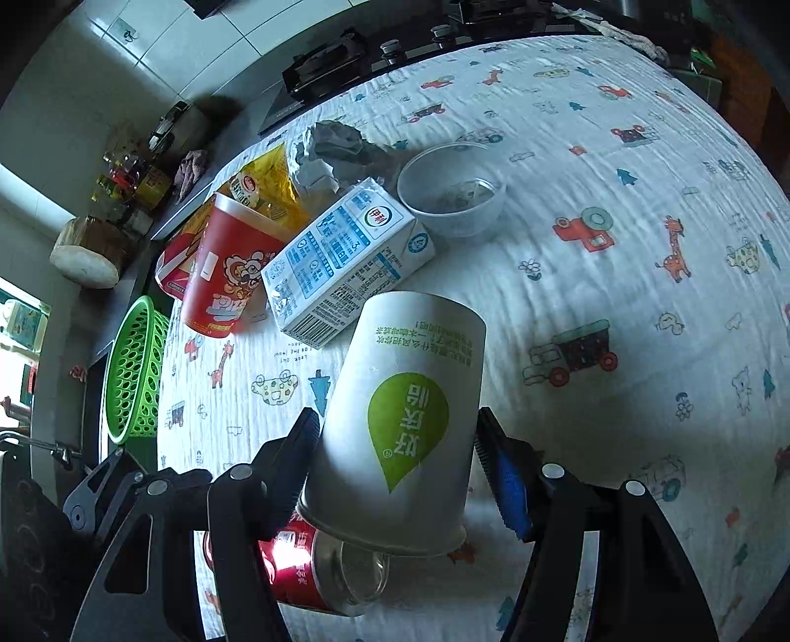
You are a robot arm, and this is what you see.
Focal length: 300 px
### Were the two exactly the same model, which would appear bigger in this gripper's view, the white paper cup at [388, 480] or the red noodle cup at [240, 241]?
the white paper cup

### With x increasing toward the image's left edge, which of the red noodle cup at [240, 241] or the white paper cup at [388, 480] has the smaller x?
the white paper cup

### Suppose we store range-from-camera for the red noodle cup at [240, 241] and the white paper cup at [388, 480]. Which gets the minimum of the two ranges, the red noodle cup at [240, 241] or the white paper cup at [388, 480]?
the white paper cup

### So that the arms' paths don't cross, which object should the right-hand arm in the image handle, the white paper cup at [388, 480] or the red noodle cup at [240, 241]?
the white paper cup

